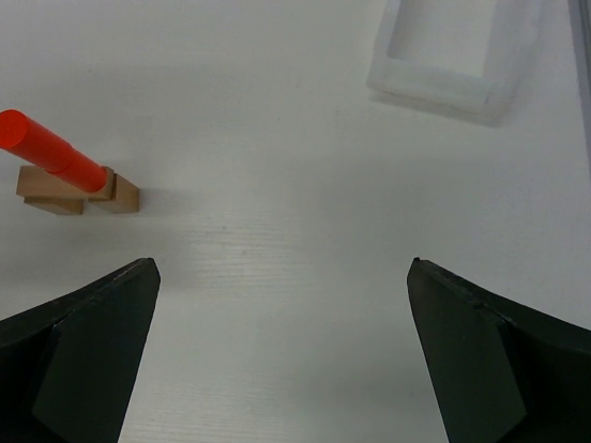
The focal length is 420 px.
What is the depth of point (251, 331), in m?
0.367
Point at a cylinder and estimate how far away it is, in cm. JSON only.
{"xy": [16, 133], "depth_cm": 24.1}
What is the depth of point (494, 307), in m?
0.094
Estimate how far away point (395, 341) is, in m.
0.359
